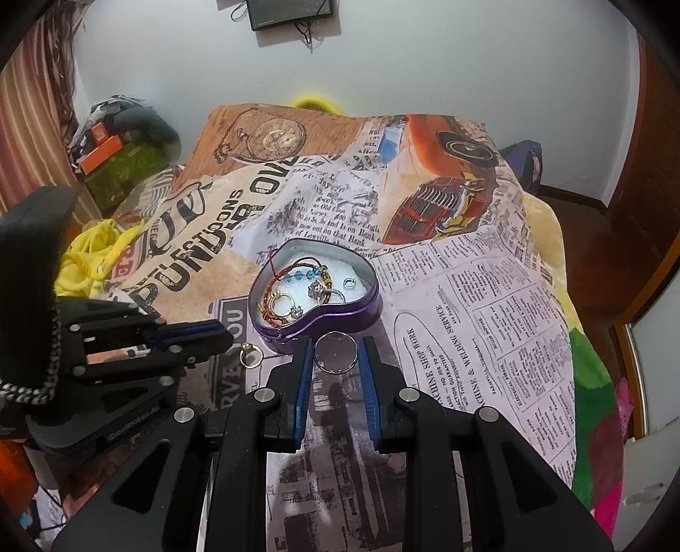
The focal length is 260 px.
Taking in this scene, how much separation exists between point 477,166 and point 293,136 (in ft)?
1.264

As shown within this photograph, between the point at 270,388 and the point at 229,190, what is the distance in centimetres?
32.7

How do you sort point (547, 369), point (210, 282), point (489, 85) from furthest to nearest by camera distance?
point (489, 85)
point (210, 282)
point (547, 369)

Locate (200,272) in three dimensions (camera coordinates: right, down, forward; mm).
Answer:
(-130, -8, 238)

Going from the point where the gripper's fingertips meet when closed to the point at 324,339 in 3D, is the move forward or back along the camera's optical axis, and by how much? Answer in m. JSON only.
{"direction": "forward", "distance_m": 0.063}

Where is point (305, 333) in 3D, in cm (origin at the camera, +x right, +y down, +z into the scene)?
(-1.8, 3.8, 18.4)

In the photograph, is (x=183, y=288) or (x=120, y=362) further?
(x=183, y=288)

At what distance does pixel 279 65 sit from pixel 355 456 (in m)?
1.471

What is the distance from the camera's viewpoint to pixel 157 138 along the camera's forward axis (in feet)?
3.871

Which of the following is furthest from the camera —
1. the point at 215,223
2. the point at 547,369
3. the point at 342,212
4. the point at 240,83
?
the point at 240,83

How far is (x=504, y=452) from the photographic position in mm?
49

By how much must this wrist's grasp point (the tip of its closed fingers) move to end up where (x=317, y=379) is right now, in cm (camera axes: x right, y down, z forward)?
(-1.1, 3.1, 4.2)

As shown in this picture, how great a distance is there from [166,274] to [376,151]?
501mm

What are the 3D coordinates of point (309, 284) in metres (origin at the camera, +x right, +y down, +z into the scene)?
(-0.018, 0.003, 0.212)

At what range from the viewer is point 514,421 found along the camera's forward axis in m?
0.125

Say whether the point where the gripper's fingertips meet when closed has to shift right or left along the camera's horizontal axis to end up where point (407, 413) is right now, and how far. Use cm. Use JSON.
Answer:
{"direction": "right", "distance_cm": 2.2}

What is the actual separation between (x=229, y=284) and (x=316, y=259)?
0.093 metres

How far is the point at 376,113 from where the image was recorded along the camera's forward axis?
1.124 metres

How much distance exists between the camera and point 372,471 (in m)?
0.120

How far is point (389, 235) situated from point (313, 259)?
9.4 cm

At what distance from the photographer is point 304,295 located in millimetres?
206

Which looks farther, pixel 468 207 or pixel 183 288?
pixel 468 207

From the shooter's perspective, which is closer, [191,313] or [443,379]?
[443,379]

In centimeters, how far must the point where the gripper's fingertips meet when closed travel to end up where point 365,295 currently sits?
6.4

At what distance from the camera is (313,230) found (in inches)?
10.94

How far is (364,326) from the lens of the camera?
7.83 inches

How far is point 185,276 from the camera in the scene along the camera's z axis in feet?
0.751
